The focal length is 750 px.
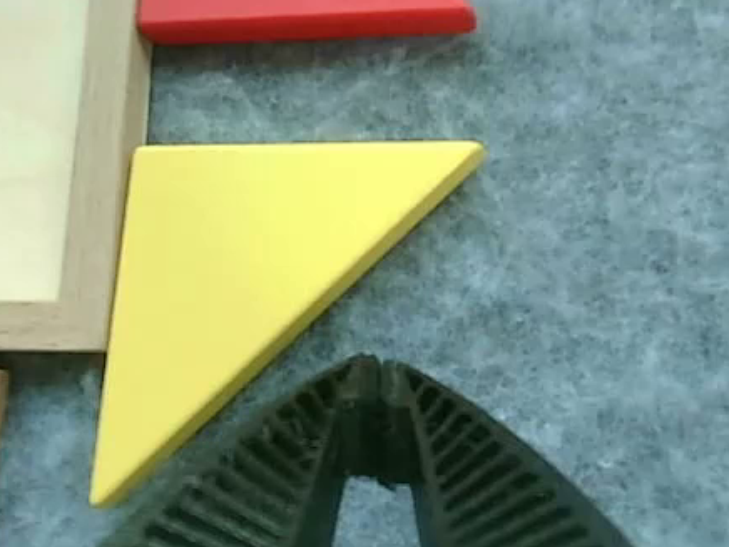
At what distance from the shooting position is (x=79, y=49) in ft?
0.537

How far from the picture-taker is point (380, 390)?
0.116 meters

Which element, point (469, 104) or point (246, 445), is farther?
point (469, 104)

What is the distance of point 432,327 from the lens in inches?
5.53

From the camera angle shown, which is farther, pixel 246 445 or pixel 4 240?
pixel 4 240

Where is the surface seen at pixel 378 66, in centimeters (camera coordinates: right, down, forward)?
(0.3, -4.2, 14.9)

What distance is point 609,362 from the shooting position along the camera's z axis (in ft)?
0.434

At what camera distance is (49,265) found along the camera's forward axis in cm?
15.8

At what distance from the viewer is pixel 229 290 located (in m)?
0.136

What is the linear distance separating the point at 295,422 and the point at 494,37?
85 mm

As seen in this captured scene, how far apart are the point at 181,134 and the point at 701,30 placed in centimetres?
10.5

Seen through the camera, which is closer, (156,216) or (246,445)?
(246,445)

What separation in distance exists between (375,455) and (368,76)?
7.5 centimetres

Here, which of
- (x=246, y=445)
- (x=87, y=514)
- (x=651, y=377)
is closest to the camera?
(x=246, y=445)

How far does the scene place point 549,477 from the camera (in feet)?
0.312

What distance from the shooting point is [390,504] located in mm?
138

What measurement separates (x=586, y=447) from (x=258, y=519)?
2.61 inches

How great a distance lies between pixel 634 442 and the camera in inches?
5.12

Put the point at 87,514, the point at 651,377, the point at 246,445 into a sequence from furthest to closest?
1. the point at 87,514
2. the point at 651,377
3. the point at 246,445

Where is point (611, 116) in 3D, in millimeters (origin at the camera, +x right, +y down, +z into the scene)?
(46, -30, 138)

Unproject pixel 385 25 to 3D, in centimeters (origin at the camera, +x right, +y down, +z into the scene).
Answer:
(0.4, -4.8, 14.4)

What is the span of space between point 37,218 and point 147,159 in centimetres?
3.1

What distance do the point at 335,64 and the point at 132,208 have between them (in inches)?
1.90
